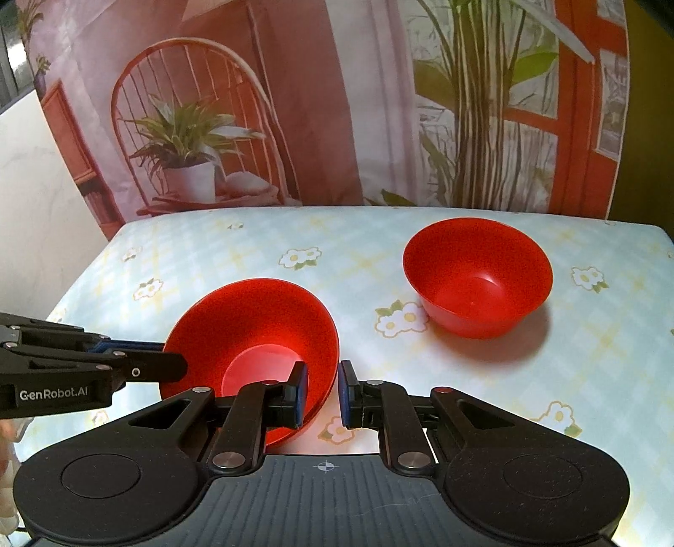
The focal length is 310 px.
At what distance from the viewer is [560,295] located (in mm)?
230

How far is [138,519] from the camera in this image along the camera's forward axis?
0.112ft

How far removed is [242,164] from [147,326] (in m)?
0.329

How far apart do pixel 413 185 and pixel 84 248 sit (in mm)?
1065

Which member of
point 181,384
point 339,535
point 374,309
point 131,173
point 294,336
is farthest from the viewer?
point 131,173

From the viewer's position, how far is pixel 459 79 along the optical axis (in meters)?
0.294

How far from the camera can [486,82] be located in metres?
0.280

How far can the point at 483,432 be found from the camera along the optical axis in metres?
0.061

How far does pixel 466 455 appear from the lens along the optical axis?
0.054 metres

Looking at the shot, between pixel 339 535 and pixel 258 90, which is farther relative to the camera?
pixel 258 90

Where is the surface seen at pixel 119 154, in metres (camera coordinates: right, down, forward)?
(-0.482, -0.324, 0.562)

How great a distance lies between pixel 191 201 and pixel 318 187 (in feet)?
0.944

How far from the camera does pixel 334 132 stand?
16.36 inches

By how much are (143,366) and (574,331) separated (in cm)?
31.8

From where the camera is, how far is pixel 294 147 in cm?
45.4

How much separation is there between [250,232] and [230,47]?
0.292 meters

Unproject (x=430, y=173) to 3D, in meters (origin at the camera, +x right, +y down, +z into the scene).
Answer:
(0.149, -0.173, 0.410)

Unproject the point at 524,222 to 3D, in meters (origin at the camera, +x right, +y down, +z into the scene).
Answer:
(0.245, -0.088, 0.325)

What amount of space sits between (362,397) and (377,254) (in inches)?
9.55

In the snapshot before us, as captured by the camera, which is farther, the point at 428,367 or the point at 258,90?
the point at 258,90

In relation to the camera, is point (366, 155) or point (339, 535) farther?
point (366, 155)

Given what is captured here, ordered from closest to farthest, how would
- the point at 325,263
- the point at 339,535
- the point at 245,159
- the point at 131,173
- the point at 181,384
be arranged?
the point at 339,535, the point at 181,384, the point at 325,263, the point at 245,159, the point at 131,173

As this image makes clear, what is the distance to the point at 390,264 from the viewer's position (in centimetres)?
30.9
